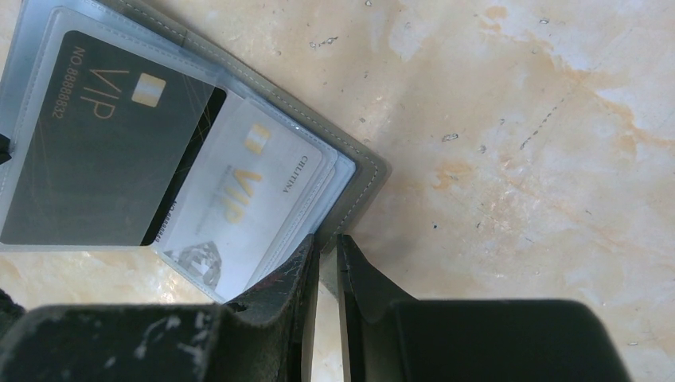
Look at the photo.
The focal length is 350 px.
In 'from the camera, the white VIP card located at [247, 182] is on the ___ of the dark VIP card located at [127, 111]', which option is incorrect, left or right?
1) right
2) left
2)
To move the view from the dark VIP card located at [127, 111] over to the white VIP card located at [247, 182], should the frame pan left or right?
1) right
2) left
1)
